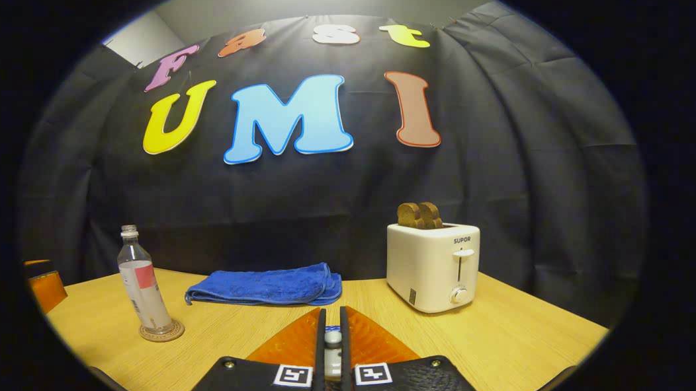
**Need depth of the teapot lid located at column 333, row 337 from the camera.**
0.089 metres

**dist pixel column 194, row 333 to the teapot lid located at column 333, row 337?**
0.300 metres

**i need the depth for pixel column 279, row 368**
0.053 metres

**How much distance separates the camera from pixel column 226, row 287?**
0.366 metres

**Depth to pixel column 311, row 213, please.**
0.514 metres

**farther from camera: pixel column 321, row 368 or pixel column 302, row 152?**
Pixel column 302, row 152

